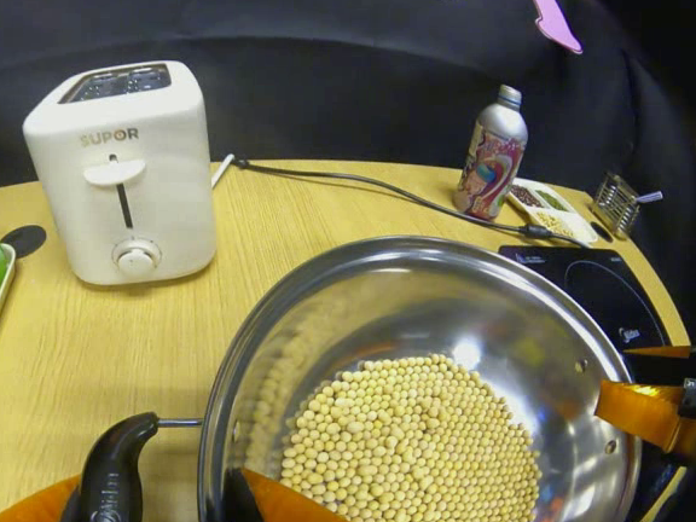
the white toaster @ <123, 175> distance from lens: 19.4 cm
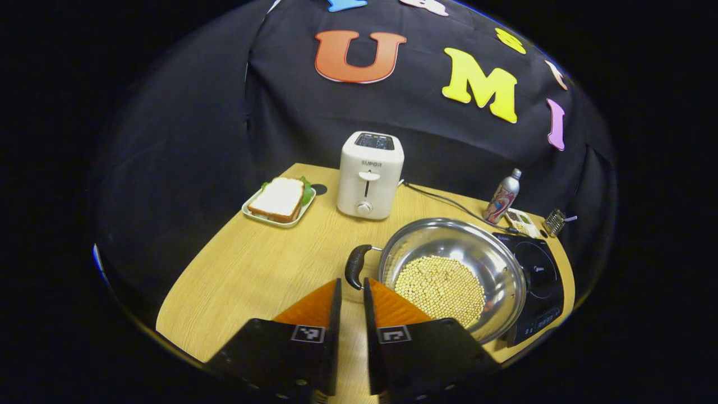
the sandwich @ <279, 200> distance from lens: 33.7 cm
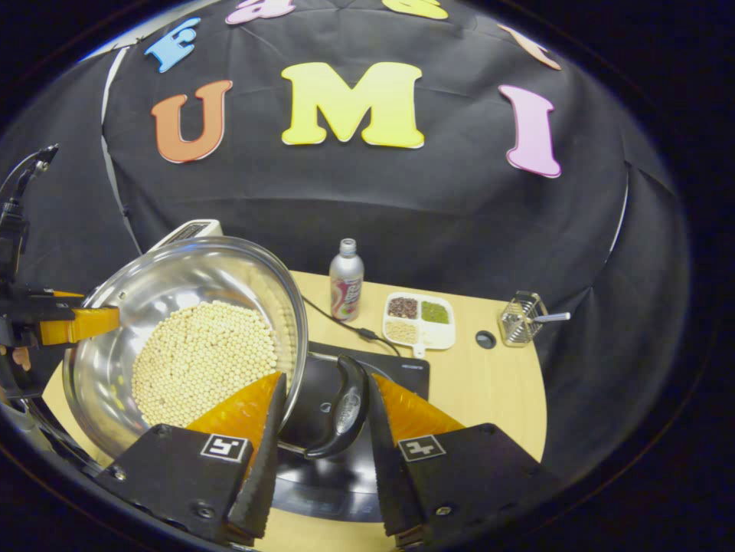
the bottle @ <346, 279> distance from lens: 45.3 cm
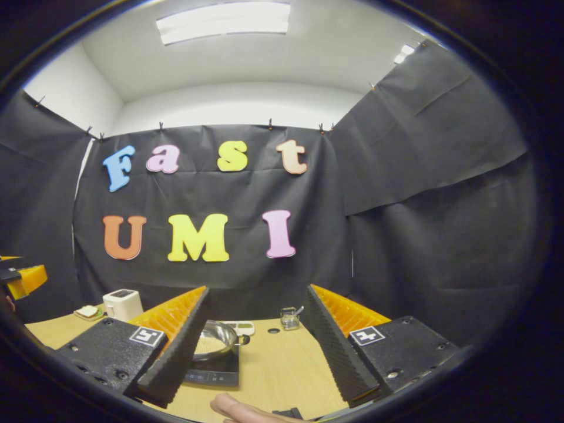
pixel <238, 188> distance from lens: 113.0 cm
